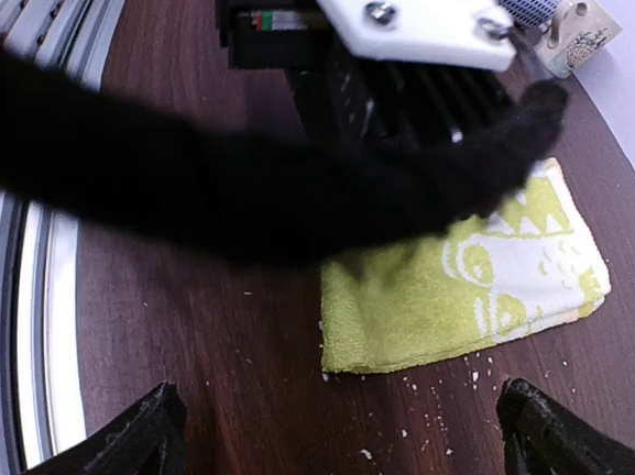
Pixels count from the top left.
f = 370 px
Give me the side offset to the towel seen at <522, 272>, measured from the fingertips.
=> 11.3 centimetres right.
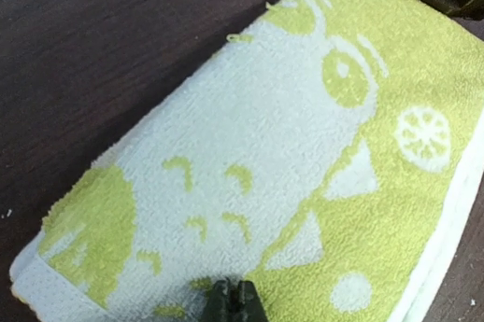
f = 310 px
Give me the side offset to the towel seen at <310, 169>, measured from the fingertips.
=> 2.6 centimetres right.
